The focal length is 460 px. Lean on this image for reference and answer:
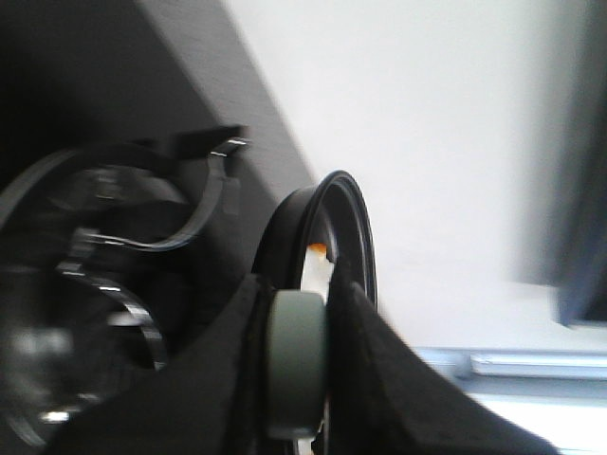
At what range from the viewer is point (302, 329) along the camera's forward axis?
0.10 m

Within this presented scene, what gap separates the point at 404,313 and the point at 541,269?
0.34 meters

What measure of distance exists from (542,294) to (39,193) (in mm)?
835

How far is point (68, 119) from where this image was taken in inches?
9.81

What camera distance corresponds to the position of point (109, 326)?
0.22 m

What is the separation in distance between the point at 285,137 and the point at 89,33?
0.29 meters

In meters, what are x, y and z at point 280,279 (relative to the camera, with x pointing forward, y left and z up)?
(0.164, 0.008, -0.026)

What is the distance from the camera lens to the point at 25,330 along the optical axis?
20.3cm

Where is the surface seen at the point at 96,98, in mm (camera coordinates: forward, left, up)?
(269, 120, 62)

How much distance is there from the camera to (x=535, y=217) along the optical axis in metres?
0.63

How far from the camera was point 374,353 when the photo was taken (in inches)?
3.18

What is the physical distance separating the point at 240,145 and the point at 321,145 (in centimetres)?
31.7

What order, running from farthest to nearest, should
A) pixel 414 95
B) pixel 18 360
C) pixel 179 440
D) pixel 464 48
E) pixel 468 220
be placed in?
pixel 468 220, pixel 414 95, pixel 464 48, pixel 18 360, pixel 179 440

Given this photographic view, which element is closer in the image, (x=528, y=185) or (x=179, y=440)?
(x=179, y=440)

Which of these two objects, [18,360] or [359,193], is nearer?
[18,360]

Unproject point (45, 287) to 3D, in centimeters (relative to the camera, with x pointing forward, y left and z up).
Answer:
(20.6, 11.4, -3.6)

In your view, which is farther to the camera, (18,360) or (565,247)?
(565,247)

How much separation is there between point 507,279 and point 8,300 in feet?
2.52

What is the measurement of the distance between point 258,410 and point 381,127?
45.1 centimetres

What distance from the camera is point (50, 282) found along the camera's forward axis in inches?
8.14

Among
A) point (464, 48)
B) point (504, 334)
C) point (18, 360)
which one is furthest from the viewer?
point (504, 334)

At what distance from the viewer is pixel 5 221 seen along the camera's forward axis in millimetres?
189

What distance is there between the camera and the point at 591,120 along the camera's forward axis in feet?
1.48
